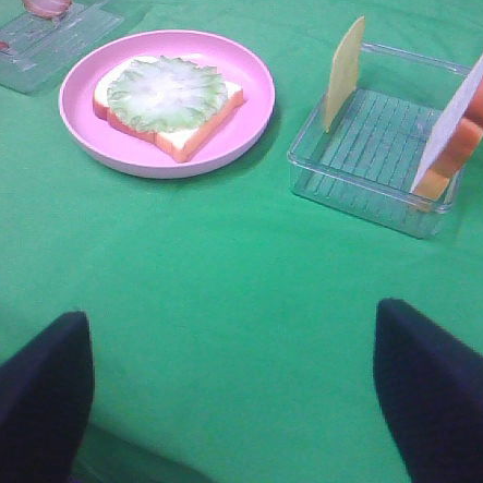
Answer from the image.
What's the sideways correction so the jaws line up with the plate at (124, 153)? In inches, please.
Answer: left by 3.3
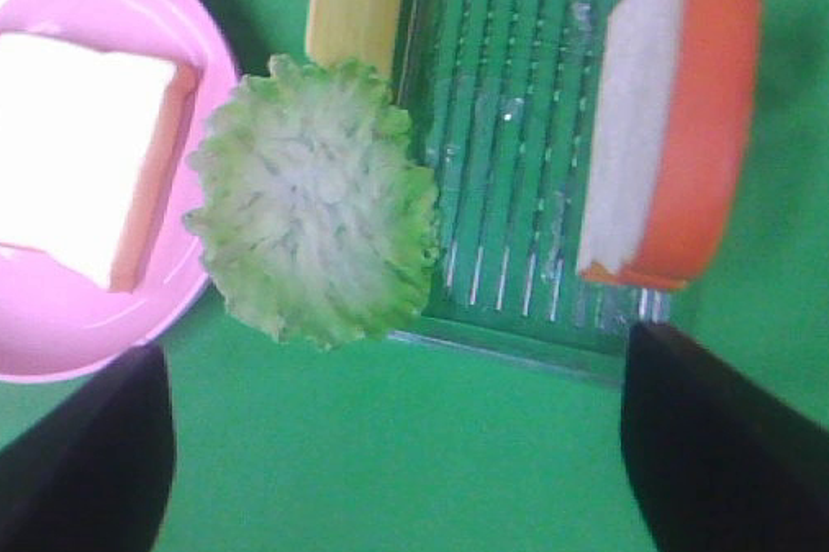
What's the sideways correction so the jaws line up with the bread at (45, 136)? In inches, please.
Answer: left by 6.0
